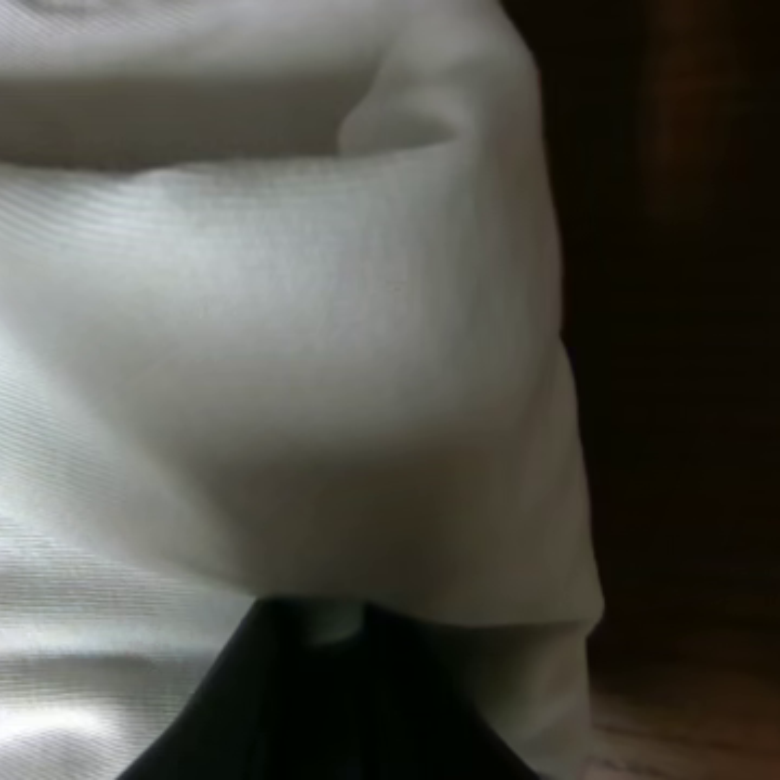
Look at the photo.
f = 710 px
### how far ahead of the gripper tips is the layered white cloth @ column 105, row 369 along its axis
Close to 0.5 inches.

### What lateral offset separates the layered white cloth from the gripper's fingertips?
Roughly 1.1 inches to the left for the layered white cloth.

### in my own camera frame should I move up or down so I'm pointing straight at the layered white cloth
Head up to aim at the layered white cloth.

